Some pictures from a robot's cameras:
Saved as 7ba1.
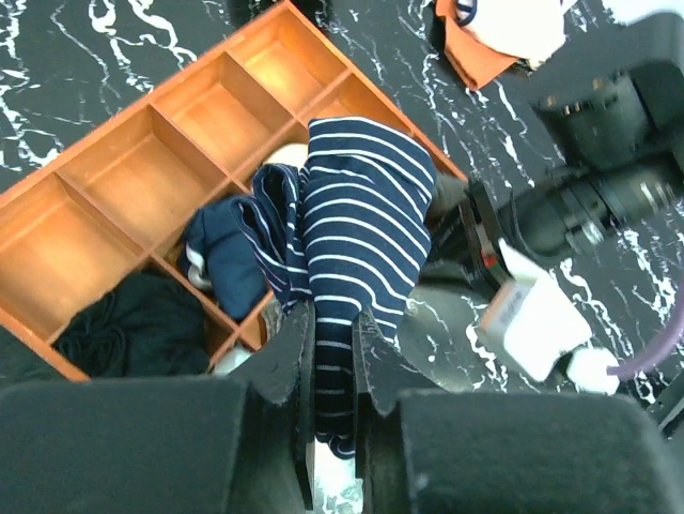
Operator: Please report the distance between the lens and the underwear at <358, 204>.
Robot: 14.0 cm
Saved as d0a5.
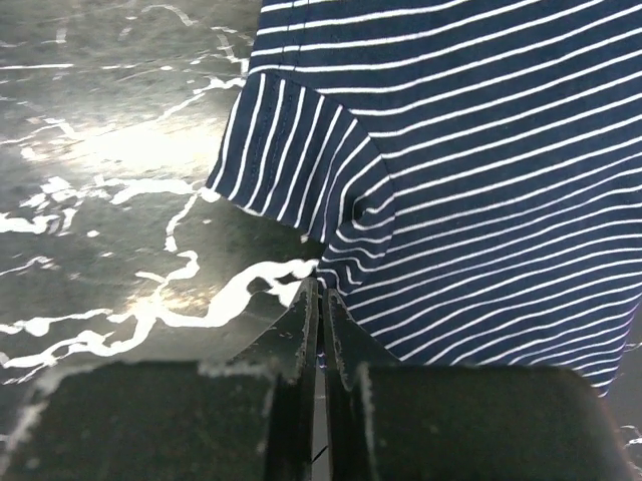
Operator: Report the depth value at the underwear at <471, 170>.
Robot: 14.1 cm
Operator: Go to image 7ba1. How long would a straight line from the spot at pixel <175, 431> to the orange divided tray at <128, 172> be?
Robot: 35.9 cm
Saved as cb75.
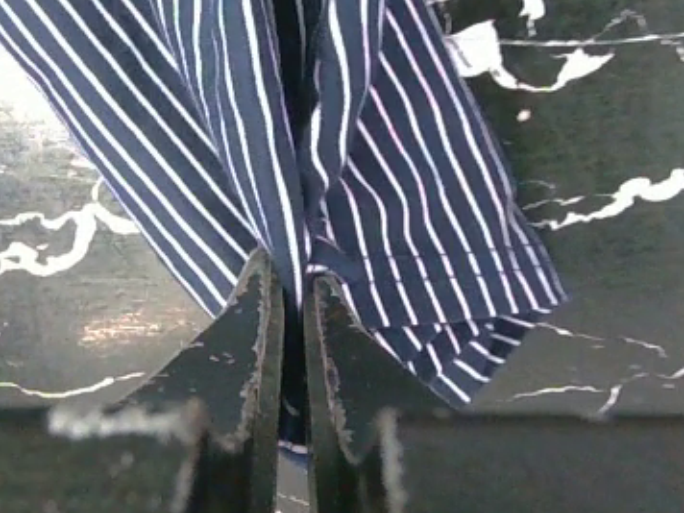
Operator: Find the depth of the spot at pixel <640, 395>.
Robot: 22.7 cm
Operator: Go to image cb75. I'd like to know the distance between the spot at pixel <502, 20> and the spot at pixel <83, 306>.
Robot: 14.6 cm
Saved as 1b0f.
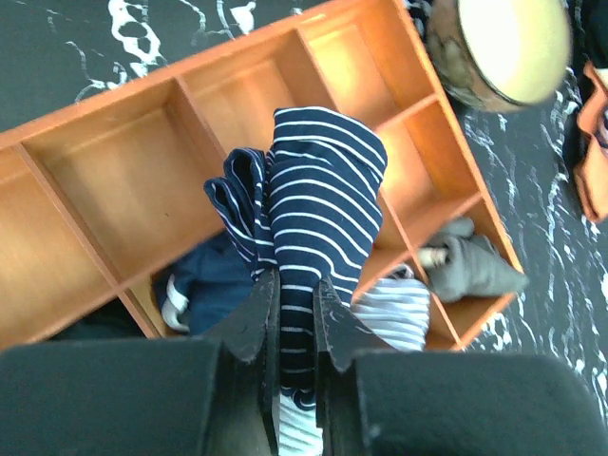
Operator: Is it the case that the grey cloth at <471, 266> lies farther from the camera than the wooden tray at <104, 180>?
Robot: yes
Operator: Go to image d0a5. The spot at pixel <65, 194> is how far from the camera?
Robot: 13.2 cm
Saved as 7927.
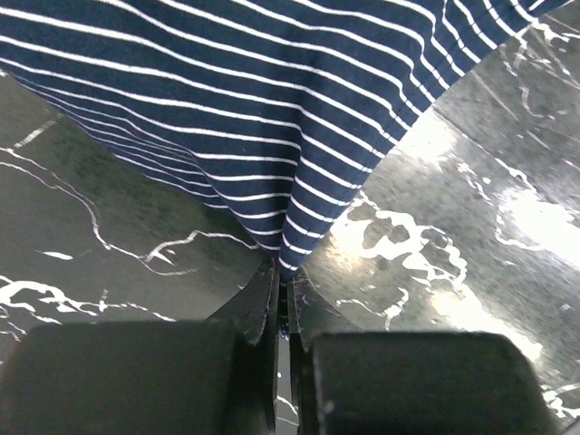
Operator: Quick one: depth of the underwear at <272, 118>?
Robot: 11.3 cm
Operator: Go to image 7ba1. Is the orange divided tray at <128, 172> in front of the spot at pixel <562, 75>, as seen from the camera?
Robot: no
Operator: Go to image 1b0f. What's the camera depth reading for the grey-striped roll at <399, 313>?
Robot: 25.0 cm
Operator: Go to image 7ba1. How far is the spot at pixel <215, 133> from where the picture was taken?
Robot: 37.5 cm
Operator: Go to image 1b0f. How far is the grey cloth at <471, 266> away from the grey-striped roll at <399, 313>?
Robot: 7.0 cm
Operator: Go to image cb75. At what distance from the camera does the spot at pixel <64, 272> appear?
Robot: 22.3 cm
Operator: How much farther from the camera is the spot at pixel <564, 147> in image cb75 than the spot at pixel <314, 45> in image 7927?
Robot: 9.8 cm
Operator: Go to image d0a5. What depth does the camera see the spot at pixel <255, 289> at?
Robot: 15.2 cm
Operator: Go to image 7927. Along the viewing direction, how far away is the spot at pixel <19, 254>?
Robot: 14.4 cm
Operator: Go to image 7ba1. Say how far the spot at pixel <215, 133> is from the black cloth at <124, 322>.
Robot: 18.6 cm
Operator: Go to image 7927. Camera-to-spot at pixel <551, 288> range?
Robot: 17.1 cm
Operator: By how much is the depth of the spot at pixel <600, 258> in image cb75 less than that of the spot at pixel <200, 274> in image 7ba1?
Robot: 9.7 cm
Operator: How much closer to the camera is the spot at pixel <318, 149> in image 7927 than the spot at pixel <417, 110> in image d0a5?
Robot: 2.1 cm
